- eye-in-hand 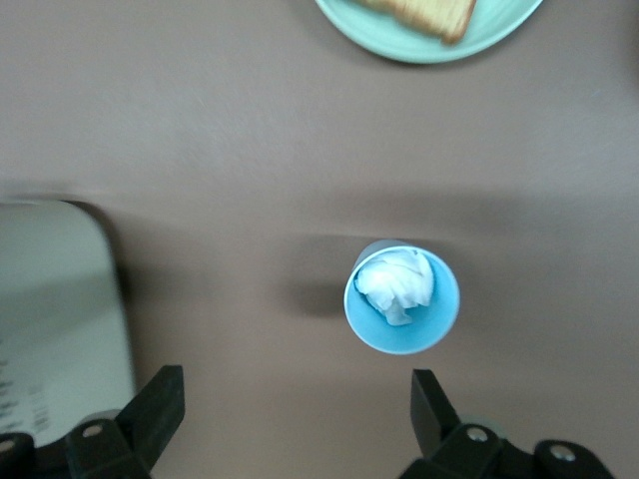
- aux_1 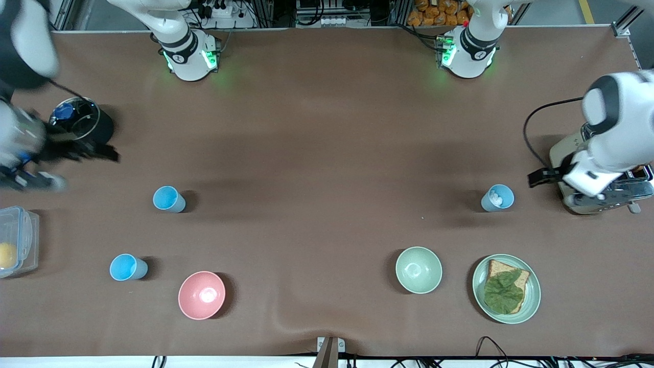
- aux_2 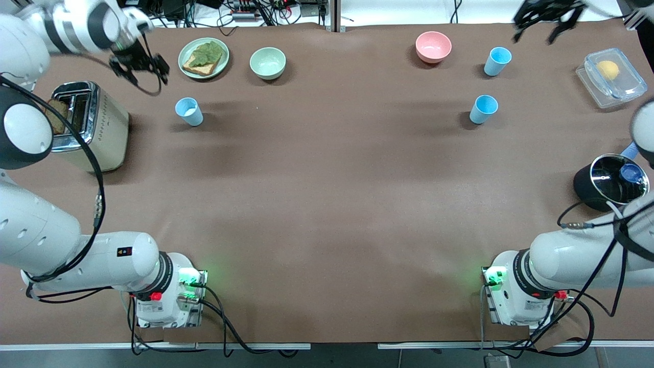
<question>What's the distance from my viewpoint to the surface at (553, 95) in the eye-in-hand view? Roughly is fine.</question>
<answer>approximately 31 cm</answer>
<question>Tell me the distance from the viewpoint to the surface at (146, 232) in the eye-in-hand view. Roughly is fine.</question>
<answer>approximately 34 cm</answer>
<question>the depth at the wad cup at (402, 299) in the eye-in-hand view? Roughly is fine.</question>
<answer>approximately 30 cm</answer>
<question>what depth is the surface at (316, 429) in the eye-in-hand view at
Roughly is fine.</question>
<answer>approximately 37 cm</answer>
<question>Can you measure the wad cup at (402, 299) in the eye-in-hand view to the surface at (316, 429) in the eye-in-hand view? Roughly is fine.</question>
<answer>approximately 17 cm</answer>
